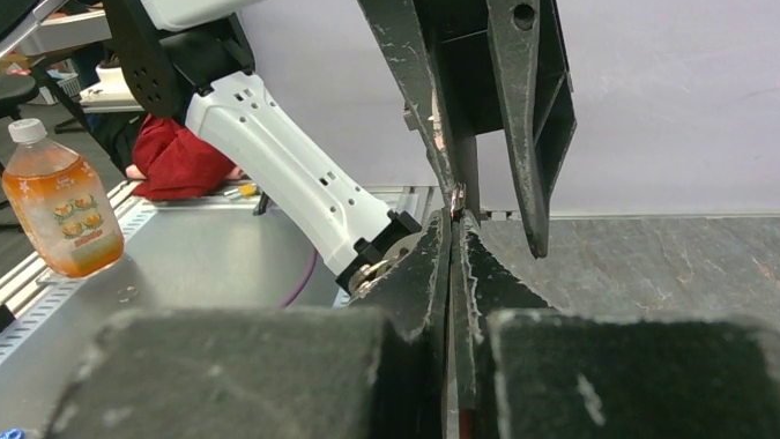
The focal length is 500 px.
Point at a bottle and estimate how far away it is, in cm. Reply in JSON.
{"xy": [53, 185], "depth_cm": 56.7}
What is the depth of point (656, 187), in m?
0.752
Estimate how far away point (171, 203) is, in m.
0.778
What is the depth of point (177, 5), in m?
0.371
